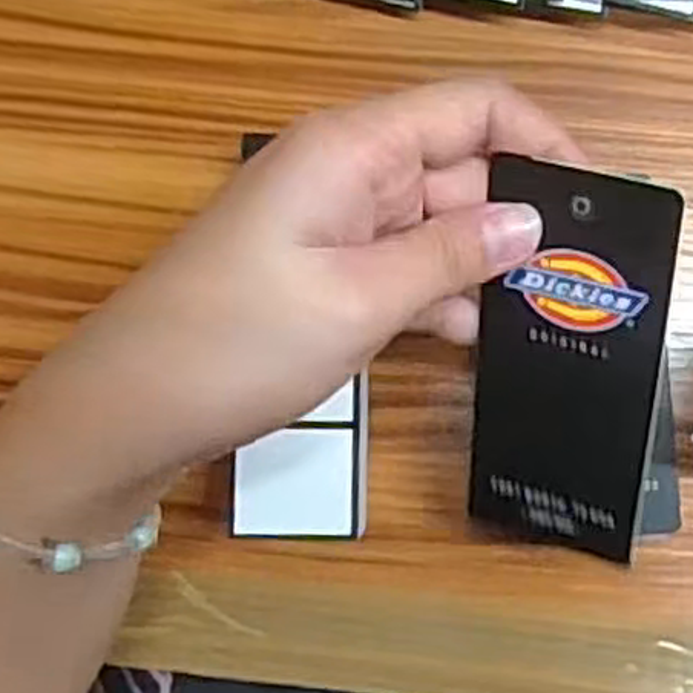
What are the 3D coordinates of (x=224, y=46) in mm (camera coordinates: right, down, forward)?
(-38, -98, 352)

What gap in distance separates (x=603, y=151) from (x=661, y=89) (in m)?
0.028

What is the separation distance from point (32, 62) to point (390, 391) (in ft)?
0.524

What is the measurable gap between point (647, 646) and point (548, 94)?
177 mm

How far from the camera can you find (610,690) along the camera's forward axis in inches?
12.42

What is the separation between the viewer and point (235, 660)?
1.122 ft

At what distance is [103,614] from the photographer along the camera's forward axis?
0.899 feet

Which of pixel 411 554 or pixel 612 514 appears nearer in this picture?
pixel 612 514

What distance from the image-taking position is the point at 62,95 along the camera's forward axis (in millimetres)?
361

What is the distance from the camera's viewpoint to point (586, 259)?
0.808 feet

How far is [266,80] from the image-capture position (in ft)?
1.138

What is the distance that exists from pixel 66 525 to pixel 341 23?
0.184 metres

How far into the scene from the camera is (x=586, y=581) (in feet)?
1.049

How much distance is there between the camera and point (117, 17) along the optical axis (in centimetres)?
36.1

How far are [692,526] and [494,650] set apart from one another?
0.073 metres

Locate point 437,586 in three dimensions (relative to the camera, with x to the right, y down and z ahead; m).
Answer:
(0.029, 0.075, 0.328)

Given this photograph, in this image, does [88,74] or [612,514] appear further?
[88,74]

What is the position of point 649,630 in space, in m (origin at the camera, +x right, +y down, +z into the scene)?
(0.094, 0.089, 0.314)

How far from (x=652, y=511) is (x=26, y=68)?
24.6 centimetres

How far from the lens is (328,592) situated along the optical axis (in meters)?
0.332
